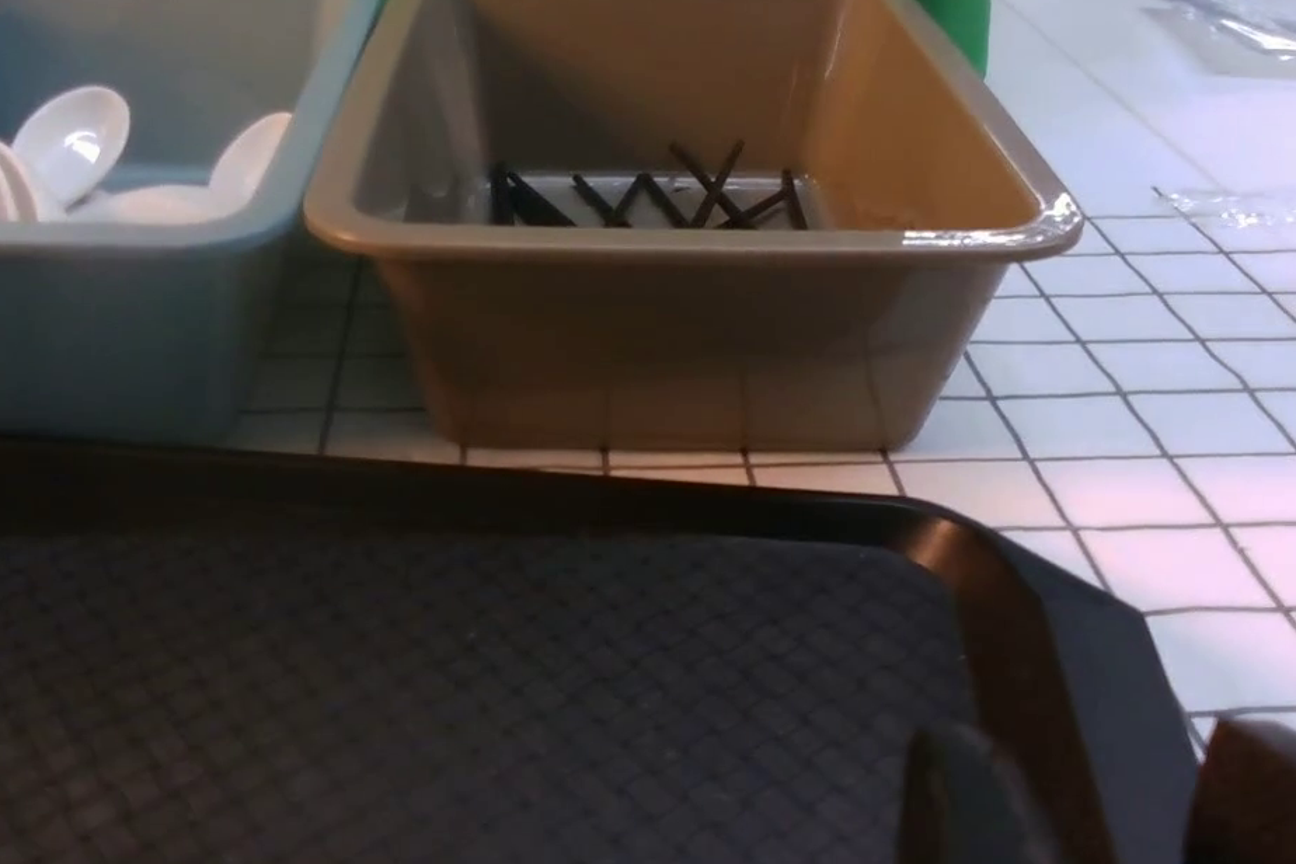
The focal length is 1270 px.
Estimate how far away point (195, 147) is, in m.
0.615
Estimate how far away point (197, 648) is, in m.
0.341
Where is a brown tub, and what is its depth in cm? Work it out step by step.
Pixel: (633, 338)
Opposite edges: (305, 207), (1079, 215)
Apparent span = √((1079 − 305)² + (215 − 207)²) = 774 px
Physical span ≈ 23.0 cm
Depth = focal length × physical span ÷ apparent span = 1270 × 23.0 ÷ 774 = 37.7 cm
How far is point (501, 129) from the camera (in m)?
0.619
